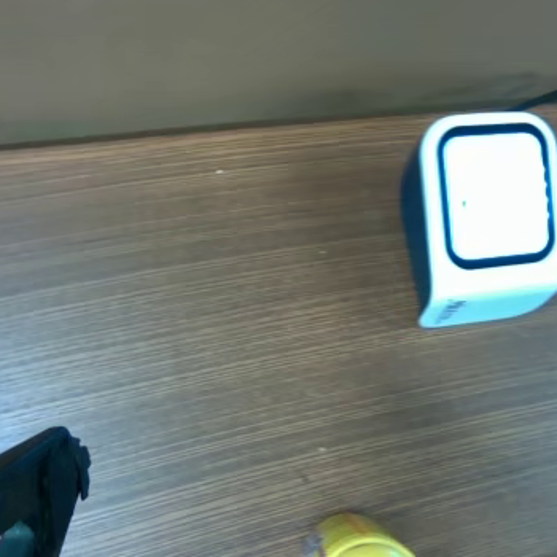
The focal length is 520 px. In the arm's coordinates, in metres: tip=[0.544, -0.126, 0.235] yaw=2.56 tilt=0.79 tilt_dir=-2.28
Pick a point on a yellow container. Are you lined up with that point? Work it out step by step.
Yellow container: pixel (358, 530)
Where the gripper would land if it went straight down: (289, 449)
Error right in the picture: about 0.035 m
Error up in the picture: about -0.040 m
Picture right, in the arm's axes = (cos(yaw), sin(yaw)) = (cos(2.56), sin(2.56)) = (-0.836, 0.549)
Picture up, in the arm's axes = (-sin(yaw), cos(yaw)) = (-0.549, -0.836)
Move = error right * picture right + error up * picture up = 0.035 * (-0.836, 0.549) + (-0.040) * (-0.549, -0.836) = (-0.007, 0.053) m
New position = tip + move = (0.544, -0.126) + (-0.007, 0.053) = (0.537, -0.073) m
Distance to move = sqrt((-0.007)^2 + 0.053^2) = 0.053 m
Lined up (within 0.02 m)? 0.053 >= 0.02, so no
